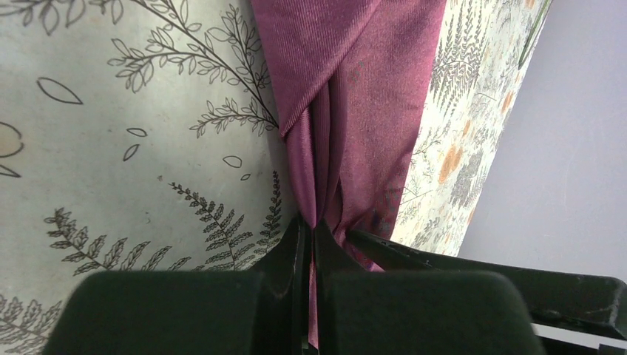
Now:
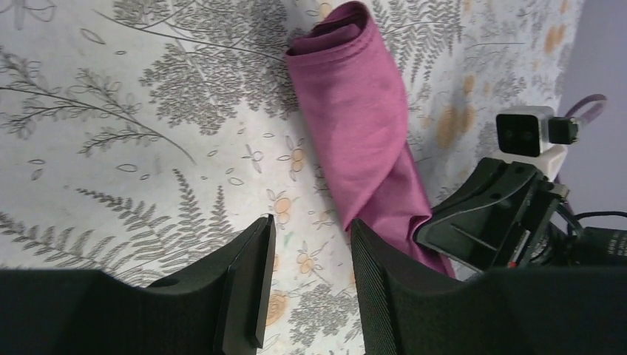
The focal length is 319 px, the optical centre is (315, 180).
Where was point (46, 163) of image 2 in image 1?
[148, 136]
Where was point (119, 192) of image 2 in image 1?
[214, 194]
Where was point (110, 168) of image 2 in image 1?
[216, 158]
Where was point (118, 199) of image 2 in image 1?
[211, 204]
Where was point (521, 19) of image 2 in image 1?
[501, 79]
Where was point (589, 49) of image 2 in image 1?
[519, 116]
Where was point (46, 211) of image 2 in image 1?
[123, 214]
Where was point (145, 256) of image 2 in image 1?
hidden
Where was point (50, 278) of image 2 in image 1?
on the gripper
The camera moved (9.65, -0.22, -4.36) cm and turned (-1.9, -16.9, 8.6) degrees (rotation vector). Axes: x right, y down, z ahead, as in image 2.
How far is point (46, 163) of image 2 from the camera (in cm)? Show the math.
Match in image 1: (148, 136)
Lens distortion: small
With the camera's turn undone = (148, 136) rotated by (1.9, 16.9, -8.6) degrees = (249, 147)
Parallax in x = 249 − 46 = 203 px
Pixels from centre = 249 − 315 = -66 px
Depth = (focal length × move right − pixels from centre × move ahead) / parallax = (319 × 9.65 − (-66) × (-4.36)) / 203 = (3078.35 − 287.76) / 203 = 2790.59 / 203 = 13.7 cm
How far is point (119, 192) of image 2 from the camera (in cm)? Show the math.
Match in image 1: (214, 194)
Lens distortion: small
With the camera's turn undone = (214, 194) rotated by (1.9, 16.9, -8.6) degrees = (313, 190)
Parallax in x = 313 − 119 = 194 px
Pixels from centre = 313 − 315 = -2 px
Depth = (focal length × move right − pixels from centre × move ahead) / parallax = (319 × 9.65 − (-2) × (-4.36)) / 194 = (3078.35 − 8.72) / 194 = 3069.63 / 194 = 15.8 cm
